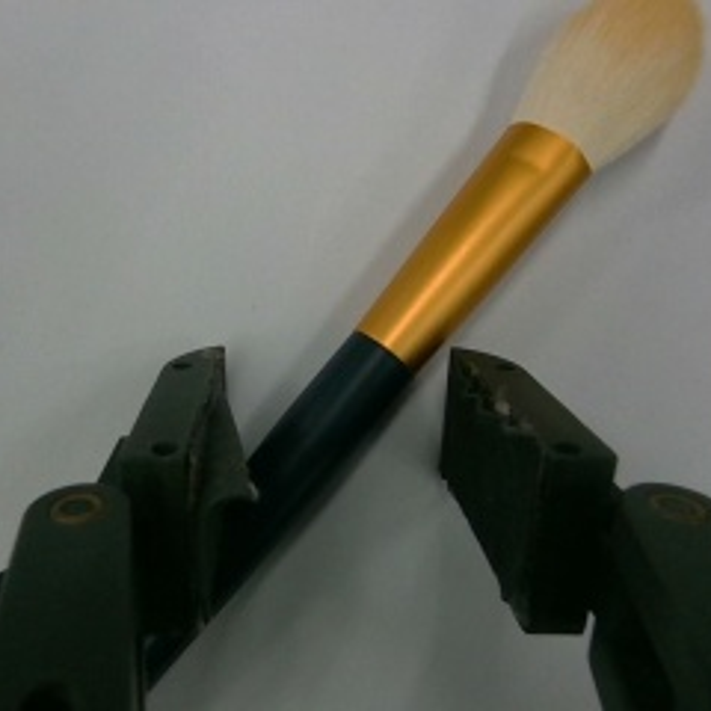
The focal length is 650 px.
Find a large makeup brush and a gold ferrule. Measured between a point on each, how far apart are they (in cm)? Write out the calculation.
Large makeup brush: at (617, 72), depth ~ 10.8 cm
Gold ferrule: at (534, 170), depth ~ 10.9 cm
Gap across the image ~ 2.1 cm
Depth gap = 10.9 - 10.8 = 0.1 cm
Distance = sqrt(gap across the image**2 + depth gap**2) = sqrt(2.1**2 + 0.1**2) = 2.1 cm
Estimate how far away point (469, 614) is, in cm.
11.5
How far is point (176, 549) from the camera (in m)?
0.07
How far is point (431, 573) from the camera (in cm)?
11.5
